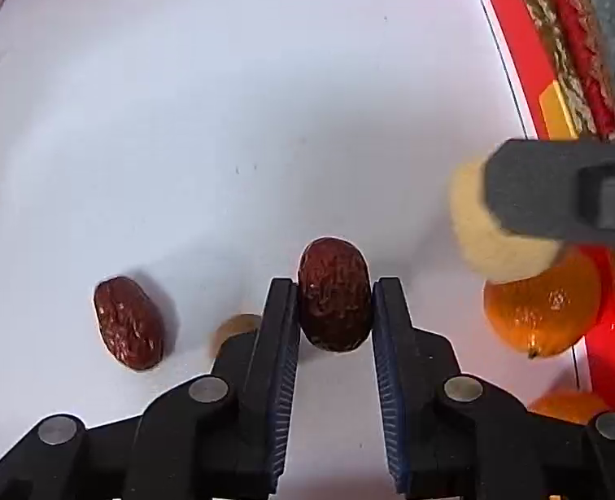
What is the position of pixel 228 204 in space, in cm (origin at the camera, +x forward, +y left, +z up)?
(16.7, 2.6, 1.5)

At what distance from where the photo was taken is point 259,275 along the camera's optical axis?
15.8 cm

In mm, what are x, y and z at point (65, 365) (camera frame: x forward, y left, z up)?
(149, 79, -40)

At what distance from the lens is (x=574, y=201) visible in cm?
7.2

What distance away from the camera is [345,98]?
18.1 cm

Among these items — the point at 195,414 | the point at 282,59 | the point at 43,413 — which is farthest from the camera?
the point at 282,59

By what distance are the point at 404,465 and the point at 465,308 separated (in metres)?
0.092

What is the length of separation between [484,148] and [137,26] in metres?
0.156

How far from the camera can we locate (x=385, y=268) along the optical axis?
15.8cm

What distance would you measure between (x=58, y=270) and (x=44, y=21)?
0.132 meters

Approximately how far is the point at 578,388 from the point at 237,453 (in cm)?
11.7

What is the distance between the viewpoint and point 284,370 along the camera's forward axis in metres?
0.091

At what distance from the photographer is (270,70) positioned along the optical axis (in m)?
0.186

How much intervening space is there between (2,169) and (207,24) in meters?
0.107

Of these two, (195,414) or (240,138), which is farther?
(240,138)

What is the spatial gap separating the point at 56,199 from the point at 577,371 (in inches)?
7.43

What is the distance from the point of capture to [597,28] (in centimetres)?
18.9

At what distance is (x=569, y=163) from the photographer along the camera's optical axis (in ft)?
0.239

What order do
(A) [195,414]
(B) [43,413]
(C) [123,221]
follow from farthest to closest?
(C) [123,221] → (B) [43,413] → (A) [195,414]

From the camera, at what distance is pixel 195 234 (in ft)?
0.536

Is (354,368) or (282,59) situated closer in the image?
(354,368)

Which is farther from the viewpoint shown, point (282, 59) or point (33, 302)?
point (282, 59)

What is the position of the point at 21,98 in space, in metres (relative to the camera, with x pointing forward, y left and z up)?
(0.187, 0.127, 0.061)
